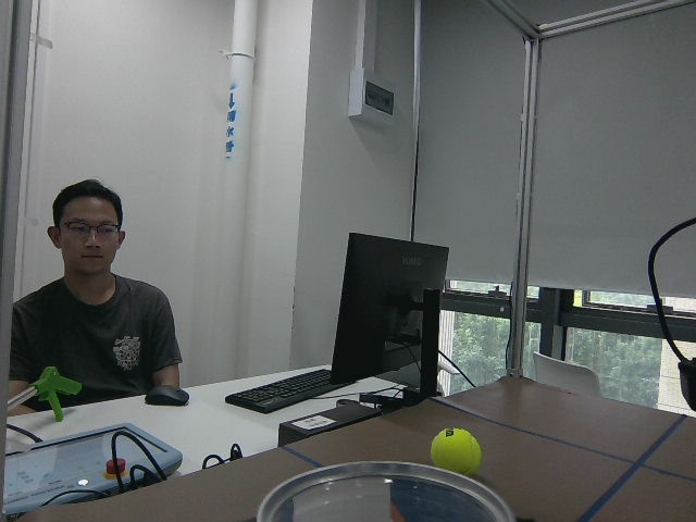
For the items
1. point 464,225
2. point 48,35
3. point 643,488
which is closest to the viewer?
point 643,488

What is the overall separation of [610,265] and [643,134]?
631mm

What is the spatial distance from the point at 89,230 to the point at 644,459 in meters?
1.40

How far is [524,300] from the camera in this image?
131.2cm

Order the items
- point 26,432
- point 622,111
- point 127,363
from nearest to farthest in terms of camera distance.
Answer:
point 26,432 < point 127,363 < point 622,111

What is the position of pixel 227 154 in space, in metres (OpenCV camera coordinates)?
(-0.598, -0.539, 2.514)

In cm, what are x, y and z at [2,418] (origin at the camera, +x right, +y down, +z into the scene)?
(-33.3, 15.0, 48.4)

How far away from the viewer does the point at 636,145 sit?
236.7 centimetres

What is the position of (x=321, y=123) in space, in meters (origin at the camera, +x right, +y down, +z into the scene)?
(-0.130, -0.684, 2.472)

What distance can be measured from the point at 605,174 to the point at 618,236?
0.31 meters

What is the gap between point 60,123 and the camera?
7.138 ft

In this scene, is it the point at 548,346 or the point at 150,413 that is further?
the point at 548,346

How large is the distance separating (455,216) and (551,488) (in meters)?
2.35

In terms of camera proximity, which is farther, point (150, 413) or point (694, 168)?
point (694, 168)

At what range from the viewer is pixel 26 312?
1354mm

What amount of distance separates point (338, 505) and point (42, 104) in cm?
221.4

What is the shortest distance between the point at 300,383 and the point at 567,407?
716 mm

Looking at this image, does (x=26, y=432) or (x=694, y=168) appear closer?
(x=26, y=432)

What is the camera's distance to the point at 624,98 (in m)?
2.40

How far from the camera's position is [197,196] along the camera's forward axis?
105.11 inches

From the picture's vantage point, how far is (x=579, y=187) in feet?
8.25

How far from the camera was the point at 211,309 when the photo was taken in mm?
2616

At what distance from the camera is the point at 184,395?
1.27 meters
